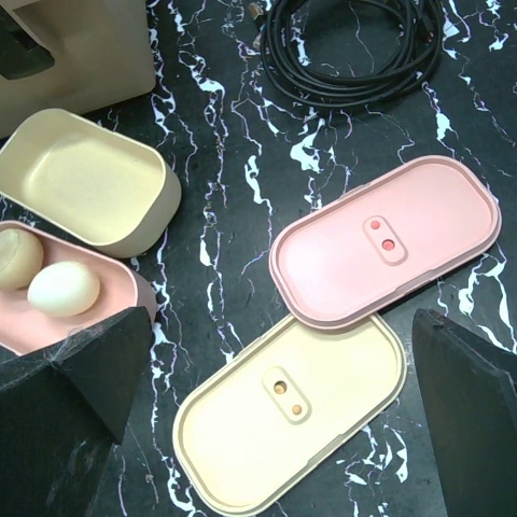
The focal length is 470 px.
1. Is a leftward sweep from the image centre the one that risks meeting the pink lid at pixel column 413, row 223?
A. no B. yes
A.
2. Assuming grippers parked at each side edge of the image and the closer one picks things up, will the right gripper pick up the pink lid?
A. yes B. no
A.
